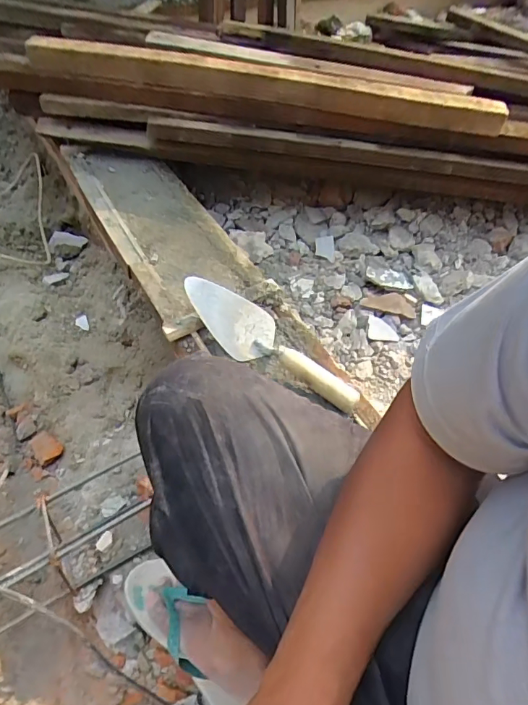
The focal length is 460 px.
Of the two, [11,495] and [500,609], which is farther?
[11,495]

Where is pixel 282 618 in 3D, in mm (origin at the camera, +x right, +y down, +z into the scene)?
(15, 219, 379)

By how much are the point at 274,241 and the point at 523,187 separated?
548 mm

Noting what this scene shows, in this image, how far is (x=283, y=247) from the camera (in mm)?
1099

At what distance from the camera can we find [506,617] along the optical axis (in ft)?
0.82

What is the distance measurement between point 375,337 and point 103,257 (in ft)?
2.29

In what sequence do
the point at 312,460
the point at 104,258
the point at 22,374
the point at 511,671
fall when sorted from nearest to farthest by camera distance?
the point at 511,671 < the point at 312,460 < the point at 22,374 < the point at 104,258

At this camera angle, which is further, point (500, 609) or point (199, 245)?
point (199, 245)

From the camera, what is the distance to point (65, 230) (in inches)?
50.60

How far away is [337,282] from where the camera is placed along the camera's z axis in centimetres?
102.9

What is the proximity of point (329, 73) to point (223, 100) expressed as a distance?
0.722ft

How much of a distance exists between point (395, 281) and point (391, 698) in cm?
81.1

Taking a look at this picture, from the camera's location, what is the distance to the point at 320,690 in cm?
31.5

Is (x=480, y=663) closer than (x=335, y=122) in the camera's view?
Yes

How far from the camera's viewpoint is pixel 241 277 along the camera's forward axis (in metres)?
0.83

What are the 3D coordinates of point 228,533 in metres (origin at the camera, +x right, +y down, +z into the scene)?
(-0.031, 0.155, 0.393)

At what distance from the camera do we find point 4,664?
0.74 meters

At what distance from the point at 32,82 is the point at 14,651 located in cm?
109.0

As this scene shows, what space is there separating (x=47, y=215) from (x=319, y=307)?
0.82 m

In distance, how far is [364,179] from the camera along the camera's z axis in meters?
1.02

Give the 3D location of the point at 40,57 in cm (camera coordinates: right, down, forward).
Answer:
(-45.8, -60.2, 94.2)

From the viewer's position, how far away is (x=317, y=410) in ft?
1.47

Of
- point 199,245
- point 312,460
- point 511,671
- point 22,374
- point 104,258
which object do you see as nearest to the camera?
point 511,671
